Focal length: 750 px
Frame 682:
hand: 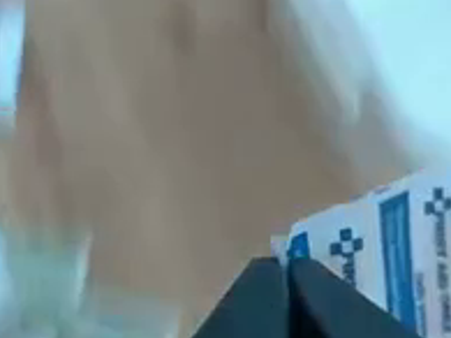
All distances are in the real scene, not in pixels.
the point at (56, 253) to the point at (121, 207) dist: 1.2 inches
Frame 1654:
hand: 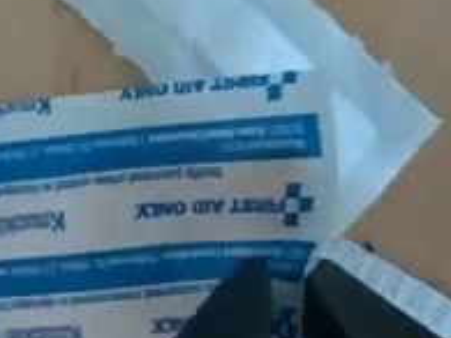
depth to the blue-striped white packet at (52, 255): 4.6 inches
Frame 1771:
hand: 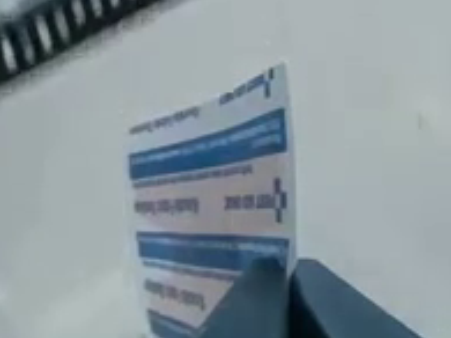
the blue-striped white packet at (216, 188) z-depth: 5.3 inches
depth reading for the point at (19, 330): 8.9 inches
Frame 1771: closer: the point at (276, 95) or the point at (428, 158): the point at (276, 95)
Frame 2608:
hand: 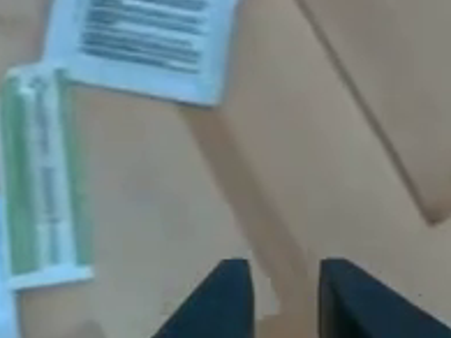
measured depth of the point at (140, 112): 8.1 inches
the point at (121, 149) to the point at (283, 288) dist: 2.2 inches
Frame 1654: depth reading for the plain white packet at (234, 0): 4.3 inches
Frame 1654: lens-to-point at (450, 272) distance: 4.6 inches
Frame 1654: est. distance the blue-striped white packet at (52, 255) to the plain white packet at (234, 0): 1.9 inches
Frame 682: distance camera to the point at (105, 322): 10.6 inches
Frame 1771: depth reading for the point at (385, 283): 8.7 inches
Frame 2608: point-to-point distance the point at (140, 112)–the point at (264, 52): 1.5 inches
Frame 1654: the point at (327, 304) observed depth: 3.5 inches
